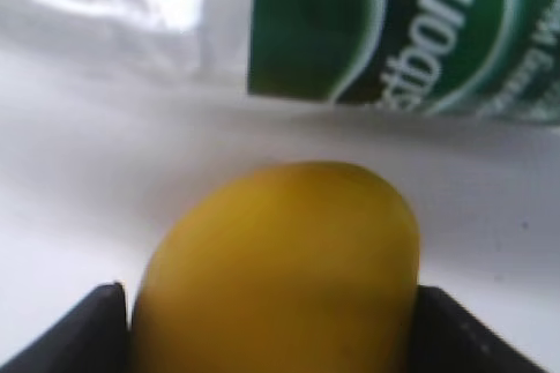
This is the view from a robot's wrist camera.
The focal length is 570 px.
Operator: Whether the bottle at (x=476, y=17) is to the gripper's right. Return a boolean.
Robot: True
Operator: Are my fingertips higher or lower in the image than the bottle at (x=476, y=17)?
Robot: Lower
